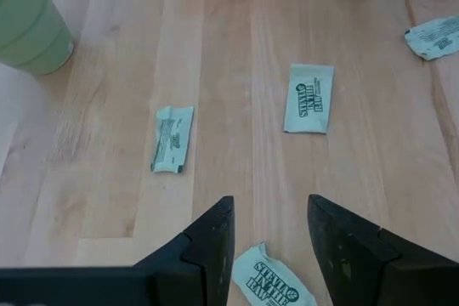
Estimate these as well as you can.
Query: L/R offset to the green cup at x=19, y=33 from the tips?
A) right 203 mm B) left 203 mm
Result: B
Query: What's the approach distance from the fingertips to the green cup at x=19, y=33?
A) 158 mm B) 90 mm
Result: A
Query: In the gripper's own coordinates, how far up or down is the green cup at x=19, y=33 from its approach axis?
A) down 74 mm B) up 74 mm
Result: B
